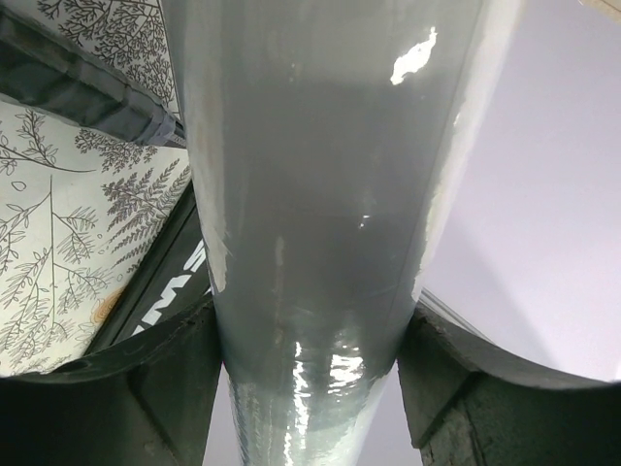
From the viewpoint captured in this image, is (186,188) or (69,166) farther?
(186,188)

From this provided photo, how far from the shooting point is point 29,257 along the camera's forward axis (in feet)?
0.620

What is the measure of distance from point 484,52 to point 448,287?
1052 mm

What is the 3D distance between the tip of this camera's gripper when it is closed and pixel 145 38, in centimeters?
12.5

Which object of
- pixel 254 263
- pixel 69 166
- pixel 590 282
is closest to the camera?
pixel 254 263

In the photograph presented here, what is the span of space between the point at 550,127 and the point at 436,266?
1.634ft

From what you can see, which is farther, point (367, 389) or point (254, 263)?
point (367, 389)

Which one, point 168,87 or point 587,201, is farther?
point 587,201

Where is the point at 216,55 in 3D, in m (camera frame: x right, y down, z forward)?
(-0.015, -0.029, 0.061)

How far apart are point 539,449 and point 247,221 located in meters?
0.062

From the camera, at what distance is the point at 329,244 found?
7.8cm

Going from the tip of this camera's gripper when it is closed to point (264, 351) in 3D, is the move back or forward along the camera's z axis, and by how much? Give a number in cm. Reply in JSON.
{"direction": "back", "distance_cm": 4.6}

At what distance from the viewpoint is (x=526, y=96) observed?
57.2 cm

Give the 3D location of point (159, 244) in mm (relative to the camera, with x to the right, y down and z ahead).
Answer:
(-114, 6, 281)

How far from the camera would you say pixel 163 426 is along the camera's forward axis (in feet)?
0.270

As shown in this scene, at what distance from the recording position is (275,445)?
0.135 meters

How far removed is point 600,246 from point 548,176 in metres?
0.161

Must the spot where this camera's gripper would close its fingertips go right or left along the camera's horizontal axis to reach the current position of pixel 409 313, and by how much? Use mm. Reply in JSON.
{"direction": "right", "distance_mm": 29}

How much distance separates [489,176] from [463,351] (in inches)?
28.11

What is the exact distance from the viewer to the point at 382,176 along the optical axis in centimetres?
6.9

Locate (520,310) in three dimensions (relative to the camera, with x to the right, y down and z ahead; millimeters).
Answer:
(504, 178, 908)

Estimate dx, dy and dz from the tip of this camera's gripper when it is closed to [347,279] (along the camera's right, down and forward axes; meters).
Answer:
(0.010, -0.010, -0.065)

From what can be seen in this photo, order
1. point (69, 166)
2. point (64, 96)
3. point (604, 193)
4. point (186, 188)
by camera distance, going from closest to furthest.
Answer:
point (64, 96) < point (69, 166) < point (186, 188) < point (604, 193)

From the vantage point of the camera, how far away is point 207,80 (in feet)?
0.211

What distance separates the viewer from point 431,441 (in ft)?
0.297

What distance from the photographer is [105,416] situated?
0.197ft

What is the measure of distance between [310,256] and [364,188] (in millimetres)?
19
